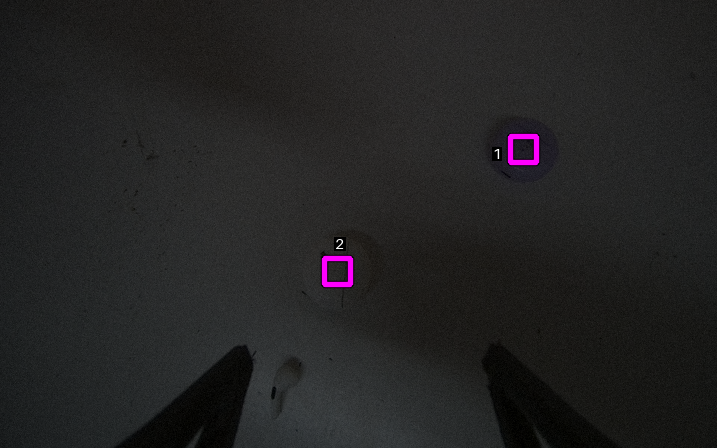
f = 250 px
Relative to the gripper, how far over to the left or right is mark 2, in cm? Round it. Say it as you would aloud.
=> Two centimetres left
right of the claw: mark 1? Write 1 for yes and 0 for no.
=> 1
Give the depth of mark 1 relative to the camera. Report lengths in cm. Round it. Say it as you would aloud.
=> Nineteen centimetres
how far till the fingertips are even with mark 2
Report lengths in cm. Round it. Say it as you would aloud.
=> Eight centimetres
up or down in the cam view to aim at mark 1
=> Up
